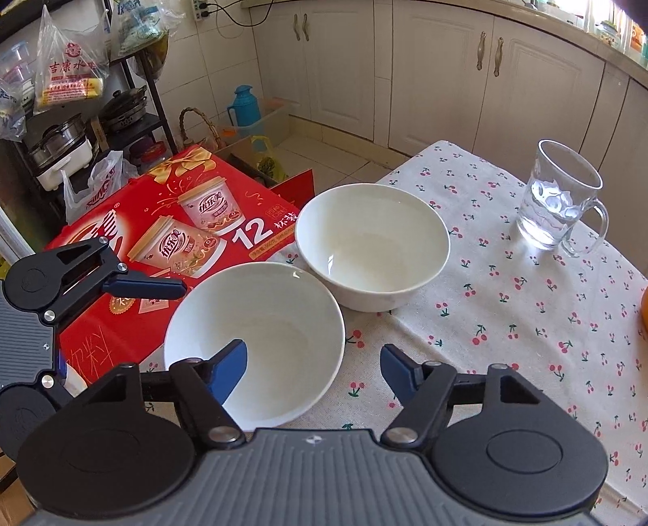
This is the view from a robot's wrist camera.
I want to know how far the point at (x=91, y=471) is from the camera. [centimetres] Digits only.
3.5
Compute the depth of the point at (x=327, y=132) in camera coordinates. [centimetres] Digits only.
139.9
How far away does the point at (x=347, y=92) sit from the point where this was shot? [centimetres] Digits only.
114.5
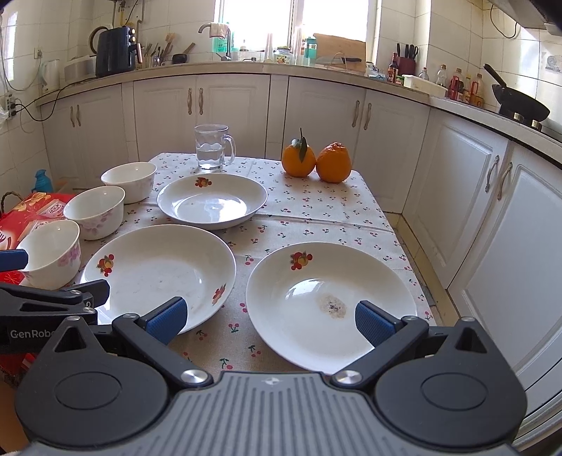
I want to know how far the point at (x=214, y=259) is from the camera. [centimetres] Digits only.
30.2
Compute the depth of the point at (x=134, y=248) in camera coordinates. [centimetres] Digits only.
30.4
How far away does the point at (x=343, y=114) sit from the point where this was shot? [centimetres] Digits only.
114.3
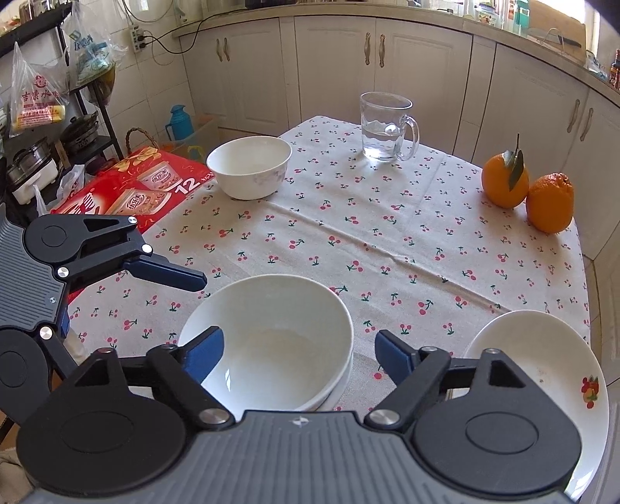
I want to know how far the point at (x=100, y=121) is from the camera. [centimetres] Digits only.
107.1
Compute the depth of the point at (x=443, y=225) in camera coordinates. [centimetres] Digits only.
32.3
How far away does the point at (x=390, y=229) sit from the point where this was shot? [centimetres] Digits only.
32.1
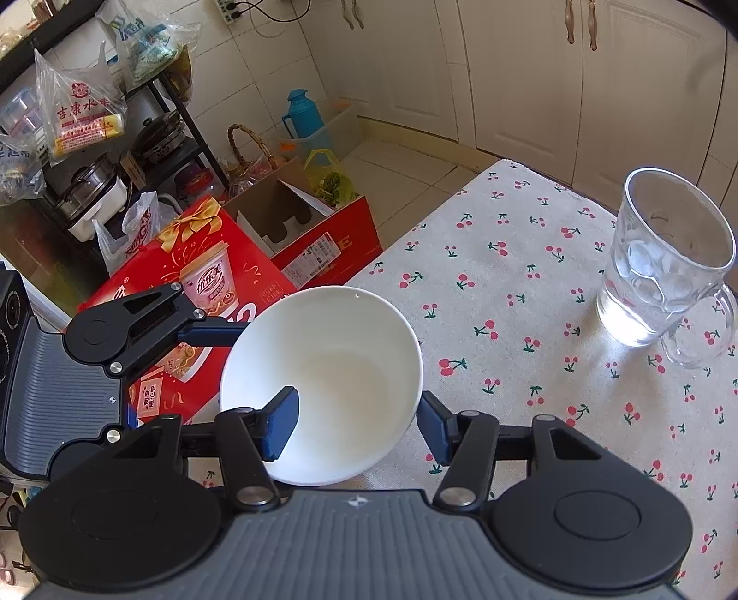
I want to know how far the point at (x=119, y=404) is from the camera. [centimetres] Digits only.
13.5
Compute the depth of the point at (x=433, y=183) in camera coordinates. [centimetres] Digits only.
117.3
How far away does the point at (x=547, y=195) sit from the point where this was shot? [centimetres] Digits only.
26.5
